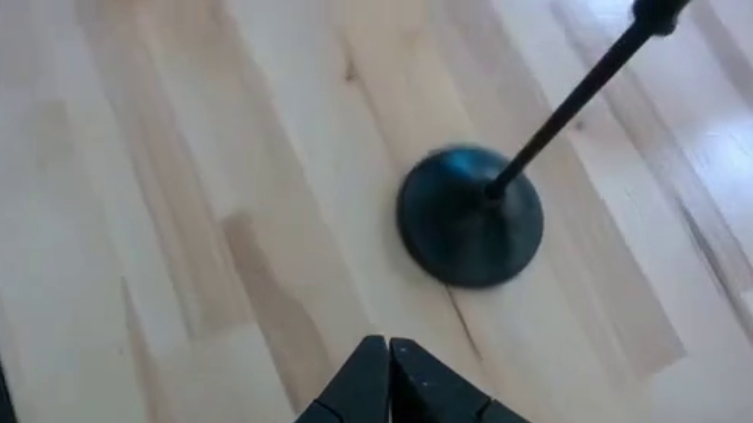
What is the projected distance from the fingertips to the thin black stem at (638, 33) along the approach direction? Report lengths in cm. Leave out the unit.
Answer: 3.7
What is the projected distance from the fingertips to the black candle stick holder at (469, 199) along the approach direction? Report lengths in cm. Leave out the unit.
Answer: 12.8
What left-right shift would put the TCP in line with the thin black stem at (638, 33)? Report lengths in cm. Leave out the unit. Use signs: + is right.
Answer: +5.9
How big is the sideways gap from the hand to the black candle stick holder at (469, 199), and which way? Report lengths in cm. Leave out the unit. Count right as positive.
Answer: +4.3
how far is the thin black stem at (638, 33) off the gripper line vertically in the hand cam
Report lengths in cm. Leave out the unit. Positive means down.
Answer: -6.9
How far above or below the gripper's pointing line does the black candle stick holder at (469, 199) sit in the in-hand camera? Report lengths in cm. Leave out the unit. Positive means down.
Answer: -1.0
